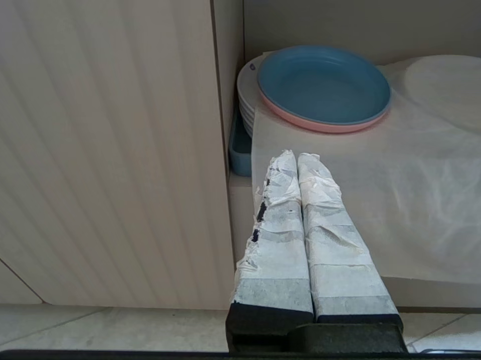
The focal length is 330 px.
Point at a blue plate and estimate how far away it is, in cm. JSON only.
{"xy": [320, 83], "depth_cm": 51.1}
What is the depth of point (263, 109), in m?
0.445
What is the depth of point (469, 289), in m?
0.654
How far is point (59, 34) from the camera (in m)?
0.284
